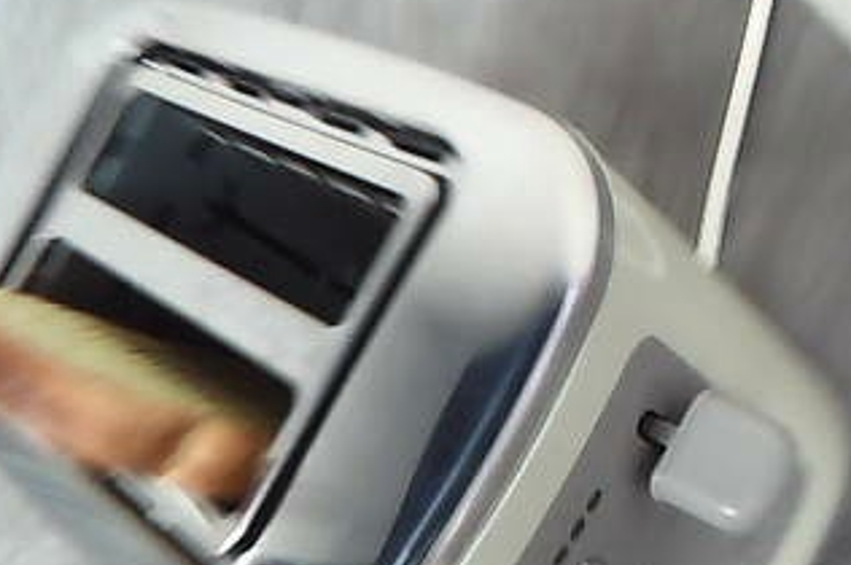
Question: Please tell me the depth of the button at (x=723, y=472) as seen from the camera.
a. 26.2 centimeters
b. 165.8 centimeters
c. 48.5 centimeters
d. 89.7 centimeters
Answer: a

Question: Give your best guess for how wide the button at (x=723, y=472) is.
a. 2.6 centimeters
b. 0.3 centimeters
c. 1.2 centimeters
d. 0.6 centimeters
Answer: a

Question: What's the depth of the toaster at (x=548, y=431) in this frame?
a. 51.4 centimeters
b. 26.0 centimeters
Answer: b

